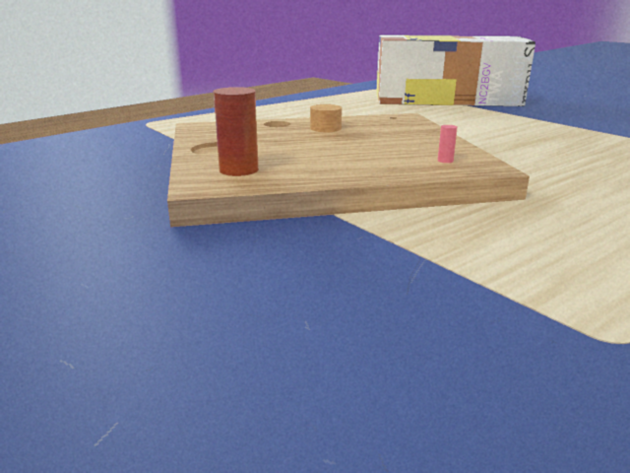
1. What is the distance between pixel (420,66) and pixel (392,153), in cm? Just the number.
24
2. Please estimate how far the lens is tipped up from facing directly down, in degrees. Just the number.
65
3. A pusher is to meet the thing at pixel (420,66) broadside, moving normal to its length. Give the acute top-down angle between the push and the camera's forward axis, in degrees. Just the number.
3
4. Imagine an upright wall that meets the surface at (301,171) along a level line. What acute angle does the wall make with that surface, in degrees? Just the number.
90
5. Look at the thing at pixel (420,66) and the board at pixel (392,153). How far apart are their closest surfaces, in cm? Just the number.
11
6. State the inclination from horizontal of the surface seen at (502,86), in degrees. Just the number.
90
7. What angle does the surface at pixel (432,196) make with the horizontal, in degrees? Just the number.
90
